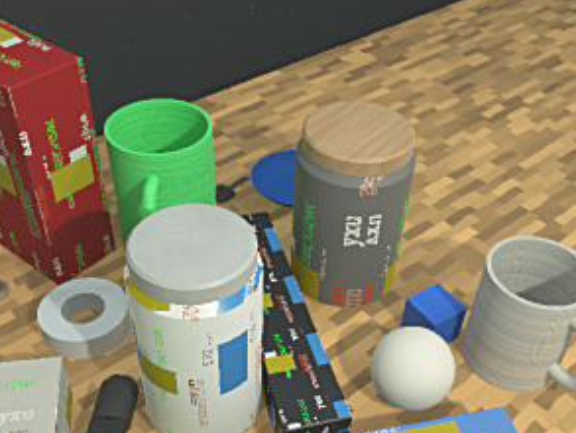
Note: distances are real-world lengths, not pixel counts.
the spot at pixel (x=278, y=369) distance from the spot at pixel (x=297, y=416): 3.9 centimetres
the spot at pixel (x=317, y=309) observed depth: 54.4 centimetres
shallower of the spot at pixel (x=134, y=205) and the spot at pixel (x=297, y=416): the spot at pixel (x=297, y=416)
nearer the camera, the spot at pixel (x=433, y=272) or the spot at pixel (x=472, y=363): the spot at pixel (x=472, y=363)
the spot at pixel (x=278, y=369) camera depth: 44.9 centimetres
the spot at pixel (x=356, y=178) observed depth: 46.9 centimetres
